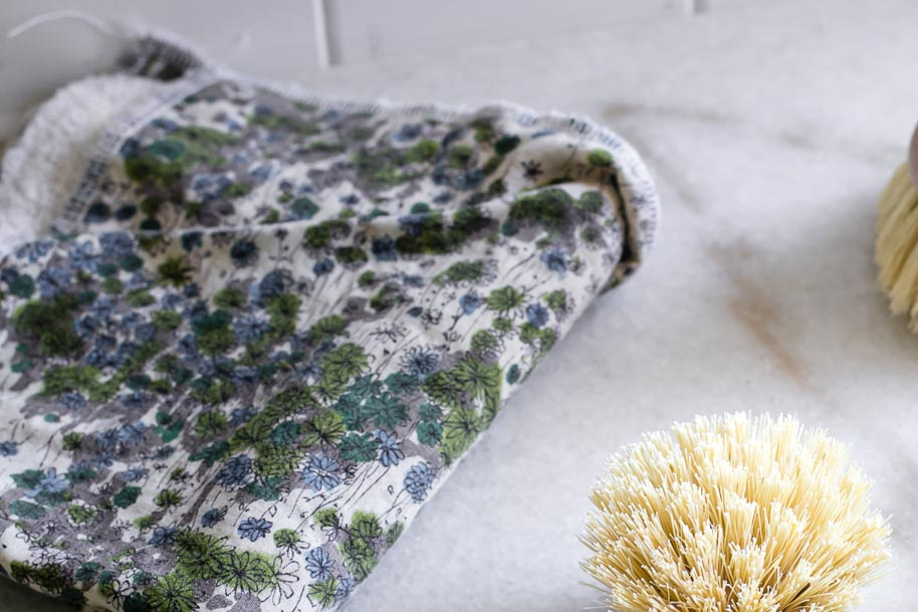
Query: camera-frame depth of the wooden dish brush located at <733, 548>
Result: About 43.8 centimetres.
